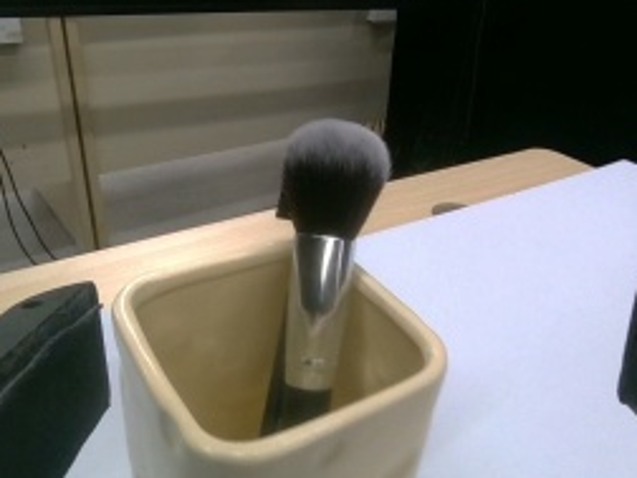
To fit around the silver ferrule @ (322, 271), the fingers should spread 18 millimeters.
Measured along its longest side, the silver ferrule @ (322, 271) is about 50 millimeters.
